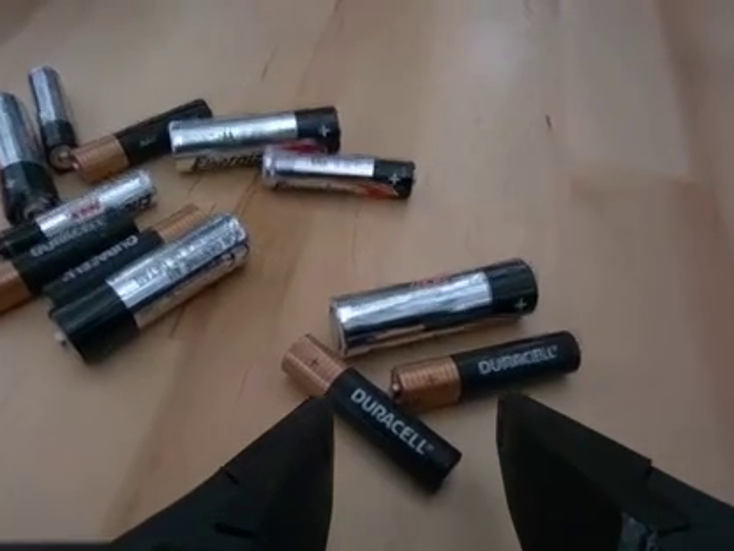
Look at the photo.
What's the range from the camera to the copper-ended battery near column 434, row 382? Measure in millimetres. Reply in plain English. From the viewpoint of this photo, the copper-ended battery near column 434, row 382 is 124 mm away.
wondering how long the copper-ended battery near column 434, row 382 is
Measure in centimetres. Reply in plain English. The actual length of the copper-ended battery near column 434, row 382 is close to 4.5 cm.
